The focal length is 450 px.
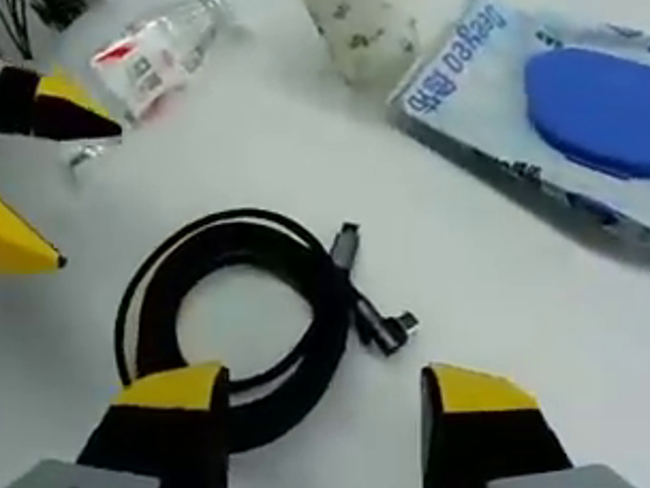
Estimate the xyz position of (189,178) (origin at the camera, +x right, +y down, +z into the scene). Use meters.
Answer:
(-0.079, -0.037, 0.253)

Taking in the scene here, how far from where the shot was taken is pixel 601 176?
0.161 m

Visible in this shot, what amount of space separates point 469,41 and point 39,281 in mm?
298

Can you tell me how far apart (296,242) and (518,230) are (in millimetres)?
96

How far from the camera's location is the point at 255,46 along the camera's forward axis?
30.3cm

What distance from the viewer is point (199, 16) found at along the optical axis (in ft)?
0.916

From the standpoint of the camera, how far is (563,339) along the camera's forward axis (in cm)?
15.3

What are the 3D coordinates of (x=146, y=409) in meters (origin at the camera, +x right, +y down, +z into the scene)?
(-0.038, 0.038, 0.089)

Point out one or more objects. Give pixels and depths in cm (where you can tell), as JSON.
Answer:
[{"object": "white table", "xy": [636, 373], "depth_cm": 13.6}, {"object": "blue disc", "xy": [625, 116], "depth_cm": 16.5}, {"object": "black coiled cable", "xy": [234, 230]}, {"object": "water bottle", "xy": [155, 52]}]

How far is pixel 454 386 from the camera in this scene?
8.6 cm

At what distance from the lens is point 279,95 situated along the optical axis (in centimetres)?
26.6

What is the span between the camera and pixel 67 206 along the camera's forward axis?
0.912ft

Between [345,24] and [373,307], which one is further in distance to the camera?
[345,24]

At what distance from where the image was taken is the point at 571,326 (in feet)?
0.506

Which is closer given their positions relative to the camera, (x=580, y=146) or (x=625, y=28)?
(x=580, y=146)

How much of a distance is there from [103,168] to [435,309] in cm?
23.8

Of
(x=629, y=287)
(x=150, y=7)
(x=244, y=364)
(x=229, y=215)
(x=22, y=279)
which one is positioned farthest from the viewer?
(x=150, y=7)

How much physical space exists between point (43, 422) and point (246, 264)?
148mm
